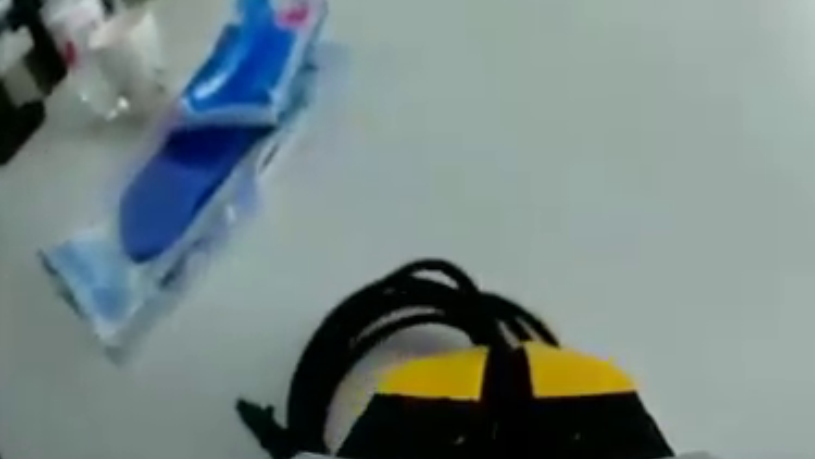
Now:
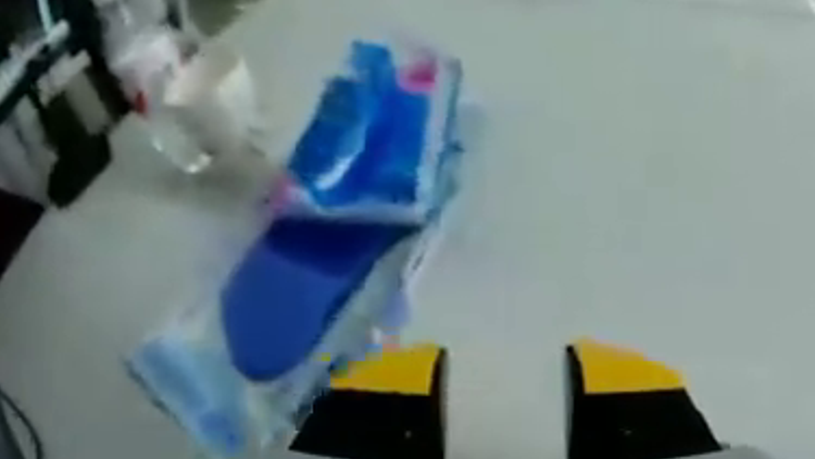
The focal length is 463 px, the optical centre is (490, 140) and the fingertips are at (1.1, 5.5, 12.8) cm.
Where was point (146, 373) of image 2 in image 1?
[56, 262]
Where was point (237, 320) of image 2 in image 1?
[129, 216]
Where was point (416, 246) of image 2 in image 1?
[269, 143]
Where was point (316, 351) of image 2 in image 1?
[185, 232]
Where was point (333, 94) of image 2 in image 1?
[224, 38]
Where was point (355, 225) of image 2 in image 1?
[223, 128]
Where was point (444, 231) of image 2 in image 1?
[297, 135]
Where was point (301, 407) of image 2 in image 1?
[167, 275]
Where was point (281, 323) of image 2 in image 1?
[161, 213]
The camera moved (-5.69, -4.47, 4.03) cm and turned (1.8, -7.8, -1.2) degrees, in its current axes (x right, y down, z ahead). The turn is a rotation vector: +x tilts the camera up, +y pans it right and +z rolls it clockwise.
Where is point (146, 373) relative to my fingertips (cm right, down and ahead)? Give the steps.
Same point in image 1: (56, 262)
Lens distortion: too large to triangulate
Estimated depth ≈ 16.0 cm
Right of the camera ≈ -17.2 cm
Down from the camera ≈ 11.6 cm
From the fingertips = (right, down, depth) - fingertips = (-17.2, 11.6, 16.0) - (1.1, 5.5, 12.8) = (-18.3, 6.1, 3.2) cm
Between the fingers? no
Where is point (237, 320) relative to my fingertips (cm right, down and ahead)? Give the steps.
Same point in image 1: (129, 216)
Lens distortion: too large to triangulate
Estimated depth ≈ 20.1 cm
Right of the camera ≈ -13.1 cm
Down from the camera ≈ 9.4 cm
From the fingertips = (right, down, depth) - fingertips = (-13.1, 9.4, 20.1) - (1.1, 5.5, 12.8) = (-14.2, 3.9, 7.3) cm
Between the fingers? no
